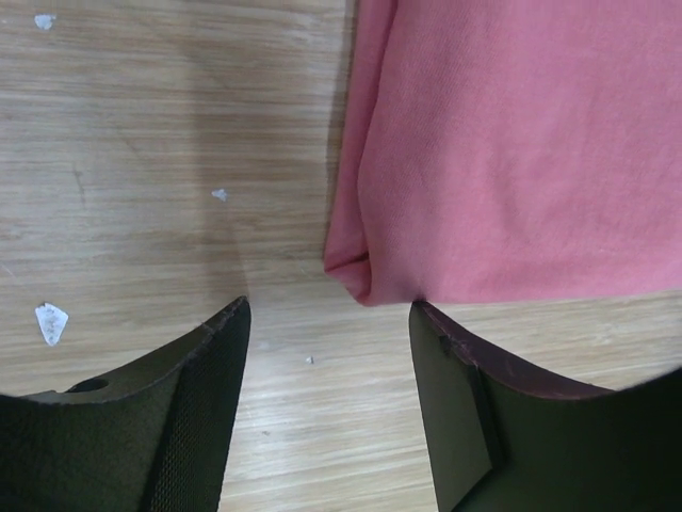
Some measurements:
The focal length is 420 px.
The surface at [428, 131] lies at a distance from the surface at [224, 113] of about 5.9 centimeters.
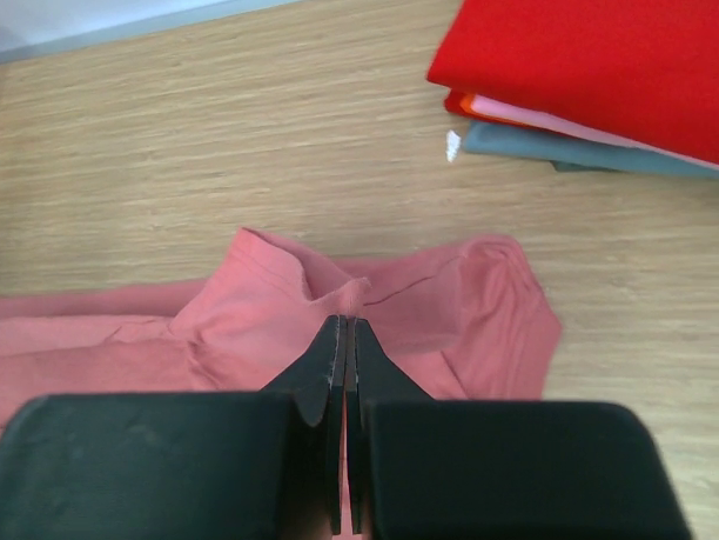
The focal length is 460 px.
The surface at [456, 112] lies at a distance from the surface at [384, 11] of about 15.4 centimeters.
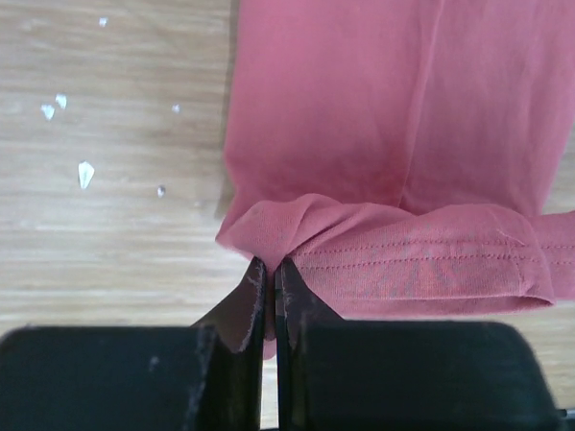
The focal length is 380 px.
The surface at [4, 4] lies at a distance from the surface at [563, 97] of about 34.9 centimeters.
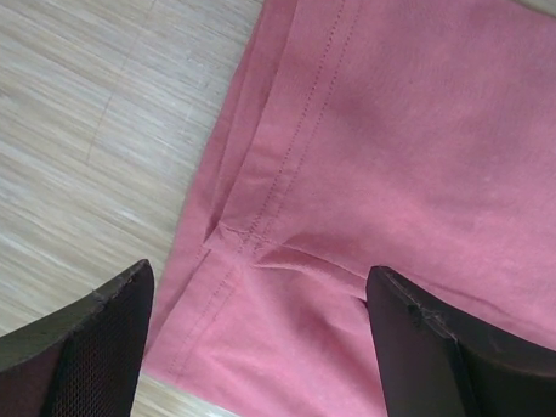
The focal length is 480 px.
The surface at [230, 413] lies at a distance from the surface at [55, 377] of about 21.3 centimeters.
